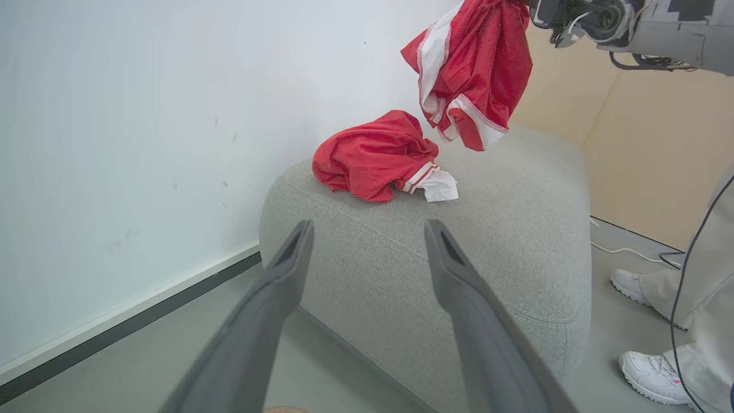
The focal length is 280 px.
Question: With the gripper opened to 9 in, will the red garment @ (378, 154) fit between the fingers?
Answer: yes

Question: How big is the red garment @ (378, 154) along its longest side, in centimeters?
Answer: Looks like 18.3 cm.

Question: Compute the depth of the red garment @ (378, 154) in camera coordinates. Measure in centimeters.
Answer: The depth is 41.1 cm.

